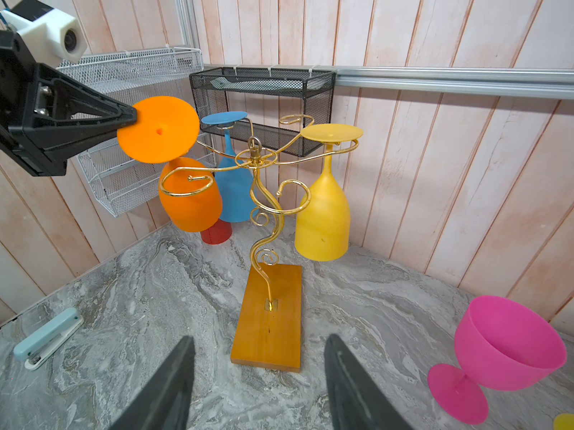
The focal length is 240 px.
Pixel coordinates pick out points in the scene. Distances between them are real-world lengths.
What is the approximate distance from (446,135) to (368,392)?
0.52 meters

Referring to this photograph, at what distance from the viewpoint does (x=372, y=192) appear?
606mm

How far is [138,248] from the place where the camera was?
63.7 centimetres

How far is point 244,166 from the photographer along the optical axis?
0.31 metres

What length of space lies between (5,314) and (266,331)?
63.8cm

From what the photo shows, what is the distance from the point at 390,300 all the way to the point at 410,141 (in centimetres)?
30.9

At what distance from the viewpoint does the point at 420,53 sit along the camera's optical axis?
1.458 ft

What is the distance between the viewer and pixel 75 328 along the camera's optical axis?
0.45 m

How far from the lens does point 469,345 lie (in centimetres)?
31.9

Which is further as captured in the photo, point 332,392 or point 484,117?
point 484,117

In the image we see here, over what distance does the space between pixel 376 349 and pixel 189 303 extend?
1.238ft

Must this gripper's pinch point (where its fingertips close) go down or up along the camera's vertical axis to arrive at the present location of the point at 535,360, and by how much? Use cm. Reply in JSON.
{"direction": "down", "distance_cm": 10.8}

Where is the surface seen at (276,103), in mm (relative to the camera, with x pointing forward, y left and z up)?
(638, 32, 280)

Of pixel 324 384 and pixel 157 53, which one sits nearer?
pixel 324 384

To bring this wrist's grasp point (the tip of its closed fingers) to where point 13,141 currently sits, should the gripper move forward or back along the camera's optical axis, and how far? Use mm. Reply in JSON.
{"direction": "forward", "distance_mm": 76}

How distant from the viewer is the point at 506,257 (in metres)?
0.51

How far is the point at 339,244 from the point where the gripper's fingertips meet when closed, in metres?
0.28

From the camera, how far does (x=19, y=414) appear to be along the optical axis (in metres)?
0.34

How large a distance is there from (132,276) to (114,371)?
216 millimetres

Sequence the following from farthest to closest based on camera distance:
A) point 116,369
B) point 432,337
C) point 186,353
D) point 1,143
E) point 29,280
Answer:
point 29,280 → point 432,337 → point 116,369 → point 1,143 → point 186,353

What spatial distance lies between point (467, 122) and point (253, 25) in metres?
0.50

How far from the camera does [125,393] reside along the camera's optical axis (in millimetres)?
374

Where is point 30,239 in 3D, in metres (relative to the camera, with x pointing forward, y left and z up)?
(0.501, 0.609, -0.054)

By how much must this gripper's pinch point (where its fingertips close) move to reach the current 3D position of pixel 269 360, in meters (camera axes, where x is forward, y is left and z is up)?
(0.313, 0.020, -0.180)

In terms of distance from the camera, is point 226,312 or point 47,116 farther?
point 226,312

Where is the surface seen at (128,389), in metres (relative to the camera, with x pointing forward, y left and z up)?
(0.379, 0.268, -0.276)

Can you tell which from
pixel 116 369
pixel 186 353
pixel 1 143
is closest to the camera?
pixel 186 353
